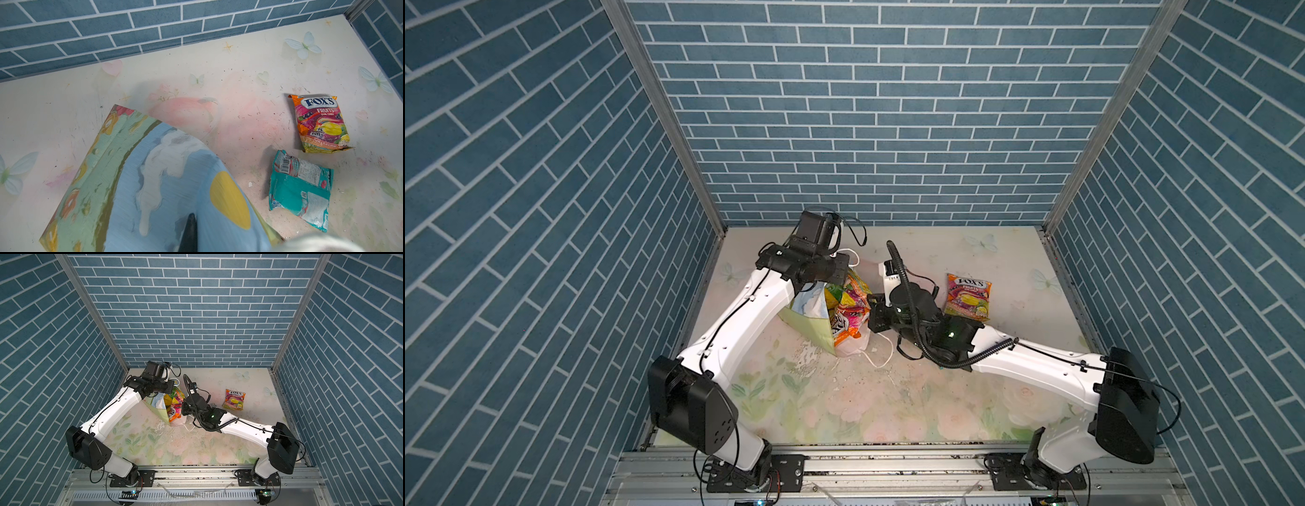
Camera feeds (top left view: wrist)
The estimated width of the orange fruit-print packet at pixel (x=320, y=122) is 112 mm.
